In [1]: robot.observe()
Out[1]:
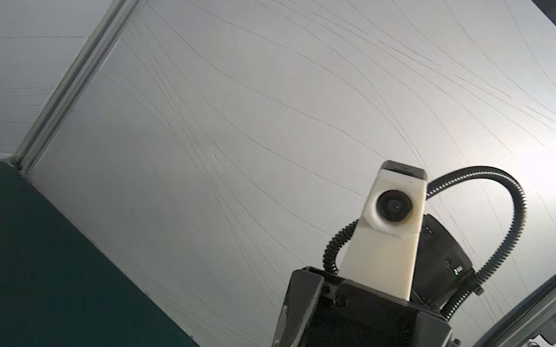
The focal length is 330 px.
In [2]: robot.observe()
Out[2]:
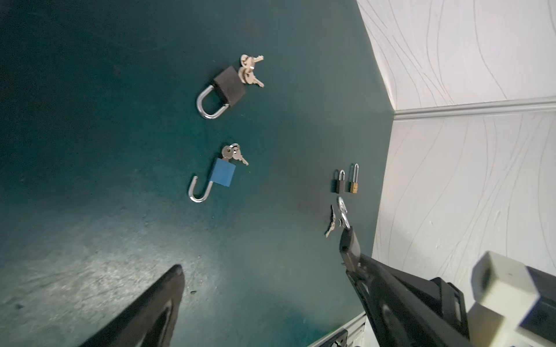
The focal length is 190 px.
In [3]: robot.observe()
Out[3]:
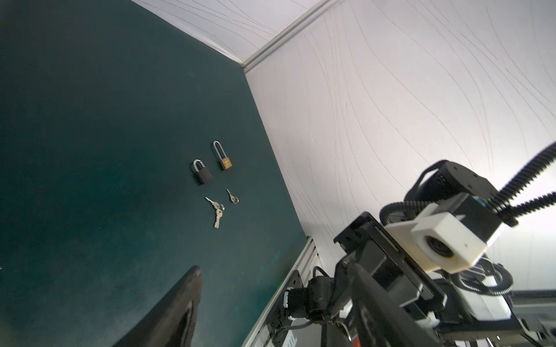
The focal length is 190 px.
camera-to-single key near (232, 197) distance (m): 0.489
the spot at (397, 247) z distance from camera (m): 0.203
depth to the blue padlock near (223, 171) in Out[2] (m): 0.213
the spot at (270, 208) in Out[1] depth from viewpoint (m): 0.728
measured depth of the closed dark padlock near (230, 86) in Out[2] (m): 0.208
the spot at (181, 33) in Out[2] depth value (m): 0.180
